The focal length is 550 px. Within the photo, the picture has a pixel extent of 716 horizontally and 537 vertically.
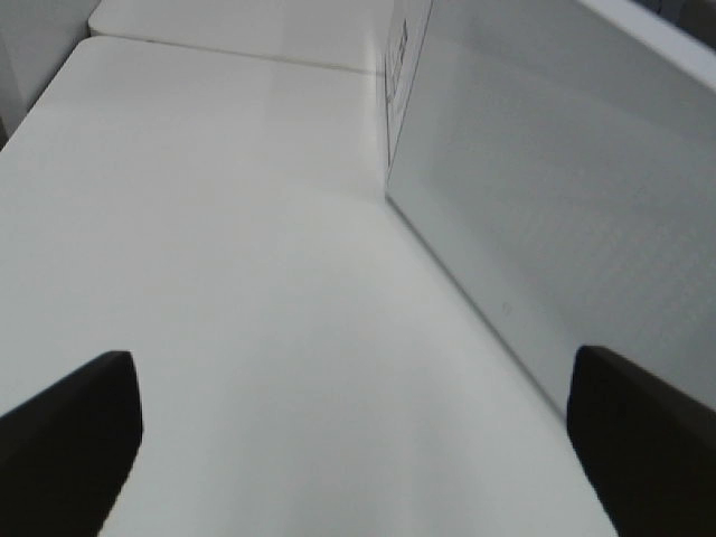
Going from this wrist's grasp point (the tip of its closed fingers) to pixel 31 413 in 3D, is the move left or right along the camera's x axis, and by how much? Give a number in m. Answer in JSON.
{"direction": "left", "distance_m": 0.052}

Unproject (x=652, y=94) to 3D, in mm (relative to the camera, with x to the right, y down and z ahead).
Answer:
(146, -73, 274)

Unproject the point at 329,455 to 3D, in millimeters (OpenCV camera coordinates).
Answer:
(-17, 135, 354)

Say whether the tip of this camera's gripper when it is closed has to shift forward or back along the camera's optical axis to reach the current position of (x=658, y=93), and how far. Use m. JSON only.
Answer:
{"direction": "forward", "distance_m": 0.150}

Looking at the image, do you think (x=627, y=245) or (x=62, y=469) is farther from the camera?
(x=627, y=245)

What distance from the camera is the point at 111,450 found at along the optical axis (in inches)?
4.21

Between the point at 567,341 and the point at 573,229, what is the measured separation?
8.1 cm

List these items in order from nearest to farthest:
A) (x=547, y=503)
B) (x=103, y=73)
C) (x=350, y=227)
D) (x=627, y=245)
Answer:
1. (x=627, y=245)
2. (x=547, y=503)
3. (x=350, y=227)
4. (x=103, y=73)

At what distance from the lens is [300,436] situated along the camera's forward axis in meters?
0.360

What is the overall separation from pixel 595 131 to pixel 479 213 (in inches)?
4.82

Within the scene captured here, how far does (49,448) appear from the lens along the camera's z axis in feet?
0.286

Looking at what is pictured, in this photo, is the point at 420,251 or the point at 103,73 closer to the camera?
the point at 420,251

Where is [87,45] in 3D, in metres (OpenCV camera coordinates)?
(-0.310, -0.230, 0.644)

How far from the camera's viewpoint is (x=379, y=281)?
461 millimetres

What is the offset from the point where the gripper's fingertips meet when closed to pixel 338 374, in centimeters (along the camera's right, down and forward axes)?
(-1.2, 6.2, 27.5)

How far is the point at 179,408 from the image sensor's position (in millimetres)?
362

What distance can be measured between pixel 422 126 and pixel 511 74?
0.110m

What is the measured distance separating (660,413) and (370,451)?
0.293 meters

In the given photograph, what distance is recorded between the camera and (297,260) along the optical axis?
46.5cm

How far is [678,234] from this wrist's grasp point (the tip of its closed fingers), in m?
0.232

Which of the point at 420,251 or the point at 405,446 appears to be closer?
the point at 405,446

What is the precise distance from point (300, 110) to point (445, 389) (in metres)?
0.354

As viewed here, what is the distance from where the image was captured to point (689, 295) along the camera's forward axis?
0.284 m

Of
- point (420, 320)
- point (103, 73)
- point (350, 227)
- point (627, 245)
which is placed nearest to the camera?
point (627, 245)

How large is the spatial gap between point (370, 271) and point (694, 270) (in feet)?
0.805

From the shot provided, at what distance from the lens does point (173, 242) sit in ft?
1.509

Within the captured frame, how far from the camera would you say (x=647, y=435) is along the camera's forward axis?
94mm
